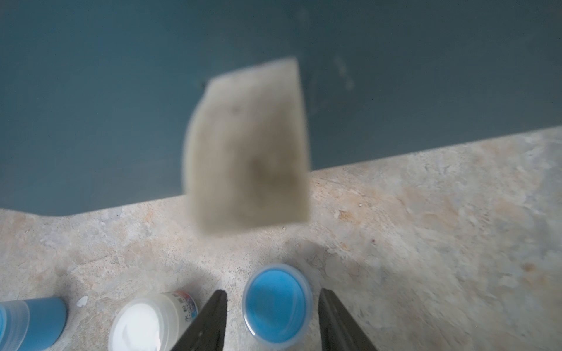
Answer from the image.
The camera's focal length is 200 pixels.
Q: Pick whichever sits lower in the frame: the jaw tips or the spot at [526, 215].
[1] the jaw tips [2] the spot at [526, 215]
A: 1
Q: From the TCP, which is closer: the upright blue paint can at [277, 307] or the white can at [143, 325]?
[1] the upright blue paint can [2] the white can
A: 1
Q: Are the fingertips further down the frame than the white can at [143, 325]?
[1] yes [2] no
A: 2
